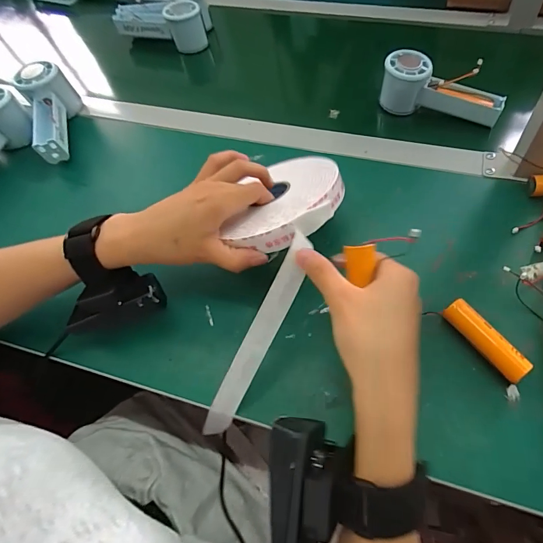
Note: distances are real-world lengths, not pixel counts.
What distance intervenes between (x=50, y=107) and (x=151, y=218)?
327 mm

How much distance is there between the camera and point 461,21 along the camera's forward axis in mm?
532

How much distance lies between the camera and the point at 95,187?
18.81 inches

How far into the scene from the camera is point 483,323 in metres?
0.273

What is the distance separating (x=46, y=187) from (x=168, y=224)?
279mm

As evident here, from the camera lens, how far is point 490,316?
0.288 metres

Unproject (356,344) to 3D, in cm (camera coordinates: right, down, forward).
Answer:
(5.2, 4.2, 21.2)

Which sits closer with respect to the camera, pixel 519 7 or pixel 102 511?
pixel 102 511

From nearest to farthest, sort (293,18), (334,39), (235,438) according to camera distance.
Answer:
(235,438) → (293,18) → (334,39)

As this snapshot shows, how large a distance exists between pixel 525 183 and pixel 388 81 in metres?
0.203

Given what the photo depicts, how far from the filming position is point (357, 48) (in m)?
0.943

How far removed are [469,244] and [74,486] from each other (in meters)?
0.346

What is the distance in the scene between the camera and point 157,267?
13.98 inches

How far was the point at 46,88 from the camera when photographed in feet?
1.616

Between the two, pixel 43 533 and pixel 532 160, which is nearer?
pixel 43 533

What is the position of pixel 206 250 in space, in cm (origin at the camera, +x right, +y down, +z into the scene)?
(-4.8, -1.8, 29.2)

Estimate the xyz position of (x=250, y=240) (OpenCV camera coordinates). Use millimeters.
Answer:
(-14, -26, 287)

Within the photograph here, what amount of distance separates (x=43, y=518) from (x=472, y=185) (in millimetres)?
420

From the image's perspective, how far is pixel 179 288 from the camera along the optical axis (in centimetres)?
35.5

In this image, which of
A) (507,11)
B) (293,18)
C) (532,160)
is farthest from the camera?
(293,18)

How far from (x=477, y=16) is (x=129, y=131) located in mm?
584

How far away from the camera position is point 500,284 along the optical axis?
297 millimetres

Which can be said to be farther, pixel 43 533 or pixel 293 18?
pixel 293 18
